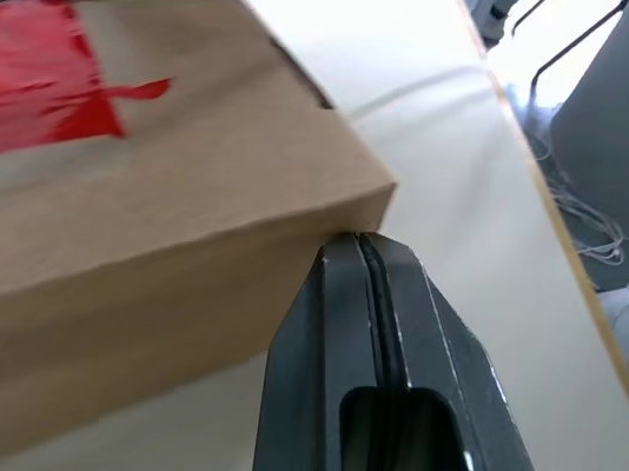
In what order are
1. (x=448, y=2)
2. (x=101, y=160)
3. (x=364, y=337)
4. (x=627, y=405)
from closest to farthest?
(x=364, y=337) → (x=101, y=160) → (x=627, y=405) → (x=448, y=2)

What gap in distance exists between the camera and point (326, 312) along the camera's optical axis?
0.066 meters

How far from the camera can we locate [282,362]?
0.208ft

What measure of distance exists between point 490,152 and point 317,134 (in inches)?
5.84

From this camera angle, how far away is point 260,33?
0.124 meters

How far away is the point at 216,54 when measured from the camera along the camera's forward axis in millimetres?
114

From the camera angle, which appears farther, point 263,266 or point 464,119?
point 464,119

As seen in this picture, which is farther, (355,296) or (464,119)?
(464,119)

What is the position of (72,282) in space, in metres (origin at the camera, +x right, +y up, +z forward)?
(-0.037, -0.007, 0.073)

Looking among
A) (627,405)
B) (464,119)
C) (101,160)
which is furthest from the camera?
(464,119)

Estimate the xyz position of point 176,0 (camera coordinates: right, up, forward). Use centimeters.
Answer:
(-3.9, 6.6, 12.8)

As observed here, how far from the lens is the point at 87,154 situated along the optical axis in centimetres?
8.8

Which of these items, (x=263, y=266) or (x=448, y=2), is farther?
(x=448, y=2)

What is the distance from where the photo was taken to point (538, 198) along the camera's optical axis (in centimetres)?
20.6

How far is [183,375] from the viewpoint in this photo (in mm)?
112

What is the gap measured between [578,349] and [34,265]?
0.166 metres

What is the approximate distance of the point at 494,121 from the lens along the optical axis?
0.238 m

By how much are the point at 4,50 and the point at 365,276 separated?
0.096 meters

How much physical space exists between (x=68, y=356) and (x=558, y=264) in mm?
173

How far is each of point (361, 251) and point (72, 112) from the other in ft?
0.217

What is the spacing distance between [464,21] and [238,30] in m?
0.239

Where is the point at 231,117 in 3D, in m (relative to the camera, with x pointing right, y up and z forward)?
(-0.018, 0.026, 0.100)

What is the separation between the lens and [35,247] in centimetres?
7.4
